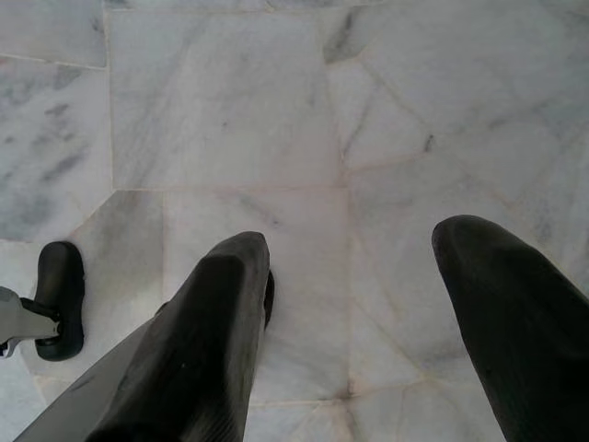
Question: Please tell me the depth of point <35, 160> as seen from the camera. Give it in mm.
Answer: 646 mm.

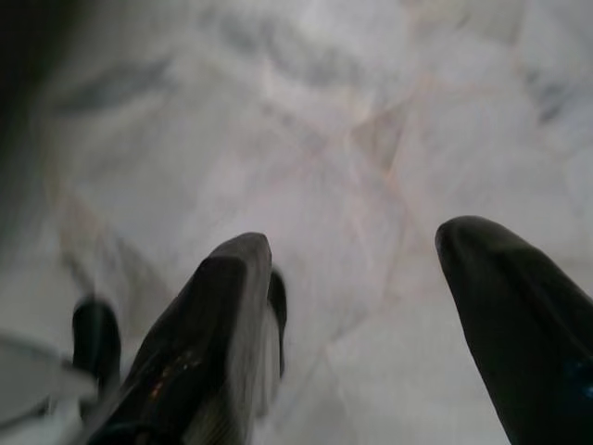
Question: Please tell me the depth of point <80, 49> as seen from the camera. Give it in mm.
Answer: 865 mm.

